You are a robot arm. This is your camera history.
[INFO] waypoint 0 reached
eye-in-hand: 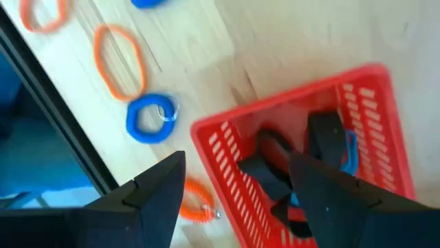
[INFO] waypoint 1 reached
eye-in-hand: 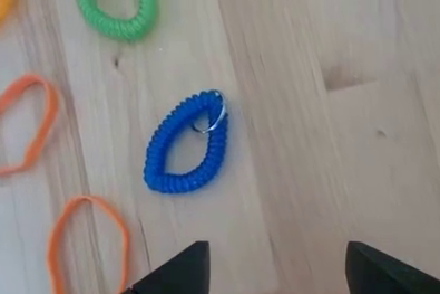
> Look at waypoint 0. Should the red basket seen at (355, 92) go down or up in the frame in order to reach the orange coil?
up
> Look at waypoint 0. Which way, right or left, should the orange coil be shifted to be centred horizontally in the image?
right
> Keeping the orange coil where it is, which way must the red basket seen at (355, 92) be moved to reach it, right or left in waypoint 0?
left
